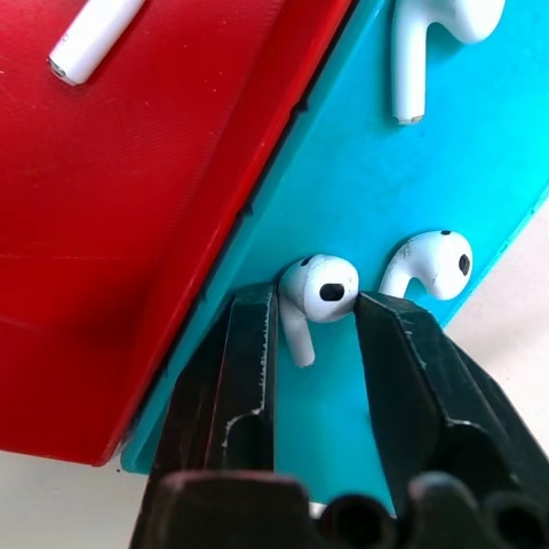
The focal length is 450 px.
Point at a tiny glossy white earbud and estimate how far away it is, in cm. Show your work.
Location: (435, 257)
Endpoints: (390, 261), (471, 267)
Size in the image = √((471 - 390)² + (267 - 261)²) = 81 px
Real size ≈ 1.9 cm
Distance from the camera = focal length · real size / size in the image = 450 · 1.9 / 81 = 10.6 cm
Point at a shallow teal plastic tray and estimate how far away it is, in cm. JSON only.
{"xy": [519, 100], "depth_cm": 9.7}
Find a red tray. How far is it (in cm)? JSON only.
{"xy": [81, 205], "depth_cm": 9.6}
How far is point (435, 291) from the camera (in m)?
0.104
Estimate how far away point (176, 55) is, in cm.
8.7
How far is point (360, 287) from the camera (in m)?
0.110
